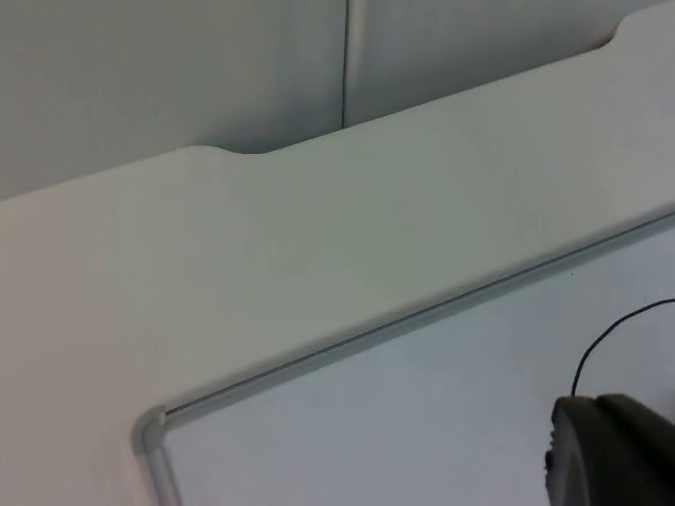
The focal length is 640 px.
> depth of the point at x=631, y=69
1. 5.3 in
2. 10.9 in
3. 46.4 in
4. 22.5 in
4.
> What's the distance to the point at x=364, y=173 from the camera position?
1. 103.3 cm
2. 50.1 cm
2.
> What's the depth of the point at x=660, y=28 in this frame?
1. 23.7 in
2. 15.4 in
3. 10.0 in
1.
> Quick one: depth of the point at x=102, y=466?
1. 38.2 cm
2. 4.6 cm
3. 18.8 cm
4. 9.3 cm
1.
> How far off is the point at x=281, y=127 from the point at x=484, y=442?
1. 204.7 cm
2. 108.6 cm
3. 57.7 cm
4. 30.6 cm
4.
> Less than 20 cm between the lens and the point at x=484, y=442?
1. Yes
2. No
2.
